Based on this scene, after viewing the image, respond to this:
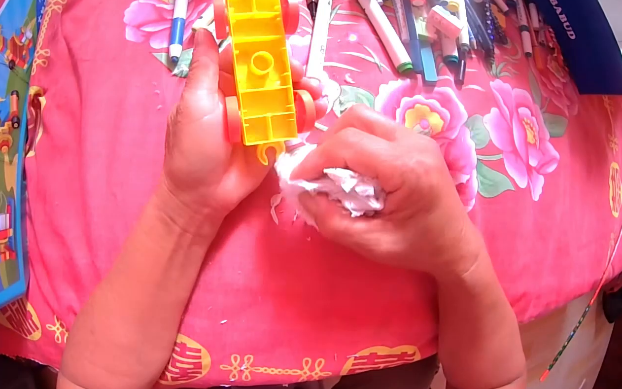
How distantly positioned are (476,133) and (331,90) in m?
0.136

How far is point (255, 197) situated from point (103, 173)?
12.7 cm

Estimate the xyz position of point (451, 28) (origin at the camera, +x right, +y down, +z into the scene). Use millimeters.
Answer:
(131, -148, 221)

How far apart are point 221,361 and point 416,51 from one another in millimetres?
308

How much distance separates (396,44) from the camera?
226 mm

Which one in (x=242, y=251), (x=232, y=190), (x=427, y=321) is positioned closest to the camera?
(x=232, y=190)

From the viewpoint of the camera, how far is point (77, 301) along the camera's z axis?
19.4 centimetres

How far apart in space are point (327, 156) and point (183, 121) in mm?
79

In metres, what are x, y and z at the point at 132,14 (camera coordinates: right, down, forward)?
(-0.159, -0.172, 0.209)

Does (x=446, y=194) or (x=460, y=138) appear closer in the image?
(x=446, y=194)

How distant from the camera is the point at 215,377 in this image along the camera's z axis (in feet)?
0.720

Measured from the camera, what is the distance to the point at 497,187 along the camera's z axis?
0.238 m

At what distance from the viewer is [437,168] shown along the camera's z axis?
0.140 m

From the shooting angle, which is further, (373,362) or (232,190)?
(373,362)

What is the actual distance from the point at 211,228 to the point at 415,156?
0.132m

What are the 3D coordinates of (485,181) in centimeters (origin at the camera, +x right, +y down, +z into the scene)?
(15.6, -1.3, 23.7)

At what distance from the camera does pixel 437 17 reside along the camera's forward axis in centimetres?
22.4

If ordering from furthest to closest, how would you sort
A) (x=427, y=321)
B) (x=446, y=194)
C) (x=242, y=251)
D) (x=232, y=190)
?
(x=427, y=321)
(x=242, y=251)
(x=232, y=190)
(x=446, y=194)

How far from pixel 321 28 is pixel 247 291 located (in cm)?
21.8

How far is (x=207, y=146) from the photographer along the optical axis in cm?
15.4

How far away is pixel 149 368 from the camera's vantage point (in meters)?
0.182

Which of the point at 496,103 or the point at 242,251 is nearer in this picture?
the point at 242,251

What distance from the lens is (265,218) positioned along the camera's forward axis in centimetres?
21.3
